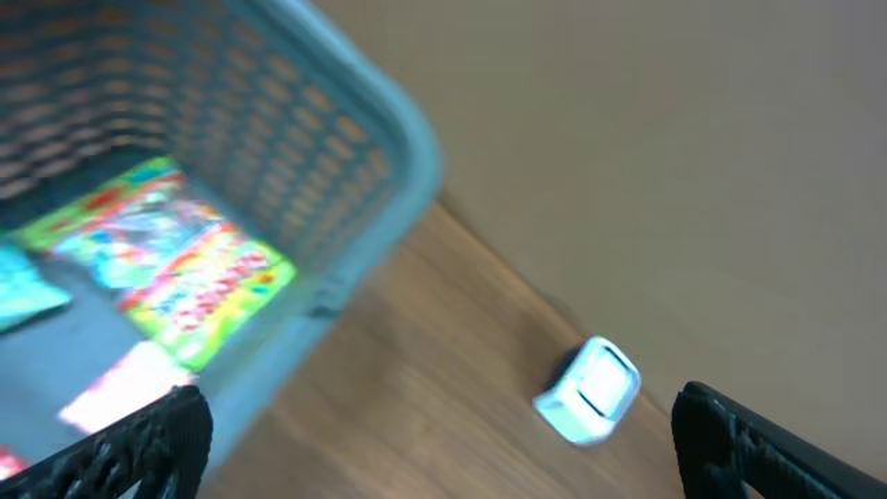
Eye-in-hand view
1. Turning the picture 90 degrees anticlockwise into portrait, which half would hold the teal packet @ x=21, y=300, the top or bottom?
Bottom.
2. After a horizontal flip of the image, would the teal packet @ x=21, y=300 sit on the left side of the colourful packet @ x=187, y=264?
No.
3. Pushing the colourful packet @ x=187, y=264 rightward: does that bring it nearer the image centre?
Yes.
